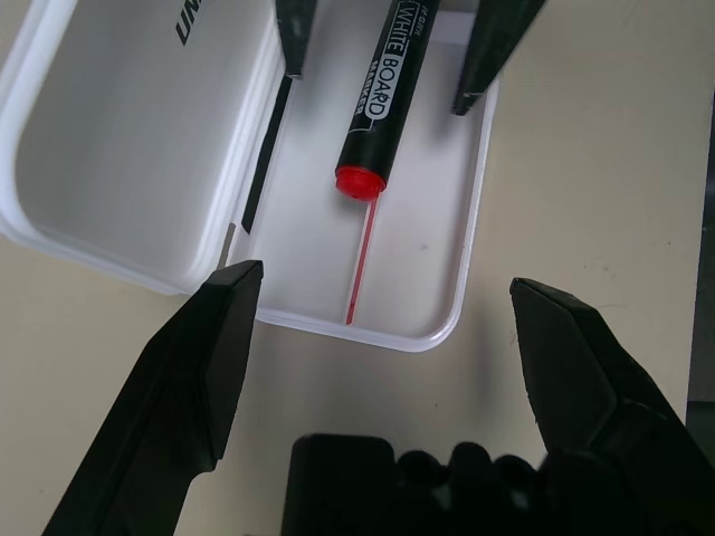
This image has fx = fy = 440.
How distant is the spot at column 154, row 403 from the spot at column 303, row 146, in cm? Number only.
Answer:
13.5
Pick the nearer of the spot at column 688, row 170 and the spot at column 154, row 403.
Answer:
spot at column 154, row 403
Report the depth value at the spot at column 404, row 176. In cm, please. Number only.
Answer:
17.7
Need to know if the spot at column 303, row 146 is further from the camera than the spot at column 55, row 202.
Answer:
yes
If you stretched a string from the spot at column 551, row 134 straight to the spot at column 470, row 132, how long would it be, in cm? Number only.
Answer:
3.1
